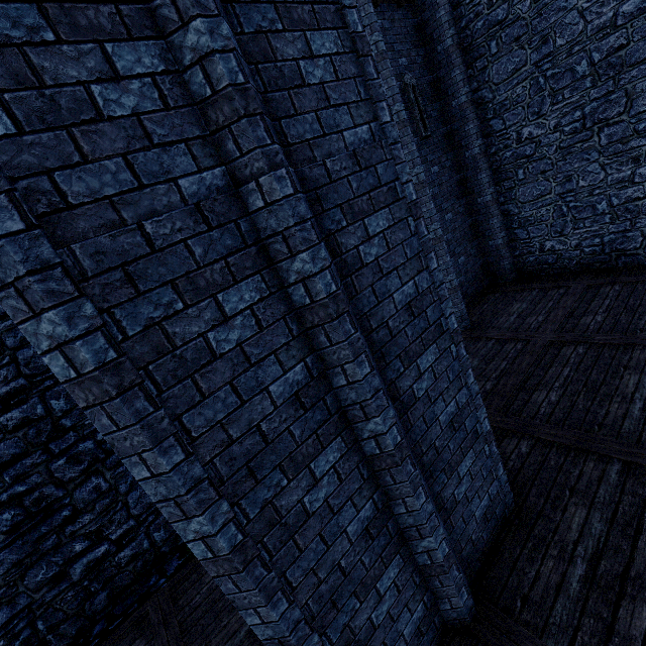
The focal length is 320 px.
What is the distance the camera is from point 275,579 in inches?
93.7

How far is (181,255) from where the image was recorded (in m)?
2.00

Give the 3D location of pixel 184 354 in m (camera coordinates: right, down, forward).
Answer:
(-0.87, 0.20, 2.01)

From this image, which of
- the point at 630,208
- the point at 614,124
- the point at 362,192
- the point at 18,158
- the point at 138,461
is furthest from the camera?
the point at 630,208

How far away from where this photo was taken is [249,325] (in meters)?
2.26

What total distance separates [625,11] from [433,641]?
39.2 ft

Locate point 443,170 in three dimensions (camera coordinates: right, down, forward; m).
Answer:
(3.80, -4.82, 10.19)

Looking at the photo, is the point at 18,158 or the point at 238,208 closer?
the point at 18,158

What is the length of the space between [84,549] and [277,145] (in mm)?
7042

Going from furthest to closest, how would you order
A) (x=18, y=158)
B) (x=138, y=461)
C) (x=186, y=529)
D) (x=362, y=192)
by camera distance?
(x=362, y=192) → (x=186, y=529) → (x=138, y=461) → (x=18, y=158)

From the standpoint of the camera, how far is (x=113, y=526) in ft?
18.7

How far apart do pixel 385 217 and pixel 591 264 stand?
996cm

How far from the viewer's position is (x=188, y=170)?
2.03 m

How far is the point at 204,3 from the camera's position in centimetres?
192

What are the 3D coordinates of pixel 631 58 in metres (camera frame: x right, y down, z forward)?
(6.86, -5.89, 7.18)

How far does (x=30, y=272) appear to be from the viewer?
159 cm

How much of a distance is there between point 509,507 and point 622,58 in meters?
9.89

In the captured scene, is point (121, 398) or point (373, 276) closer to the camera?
point (121, 398)

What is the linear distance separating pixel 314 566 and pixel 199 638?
12.4 ft

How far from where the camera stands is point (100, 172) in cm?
177

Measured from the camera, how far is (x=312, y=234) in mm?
2344

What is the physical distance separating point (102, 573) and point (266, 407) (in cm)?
604

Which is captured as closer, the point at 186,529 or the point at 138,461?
the point at 138,461
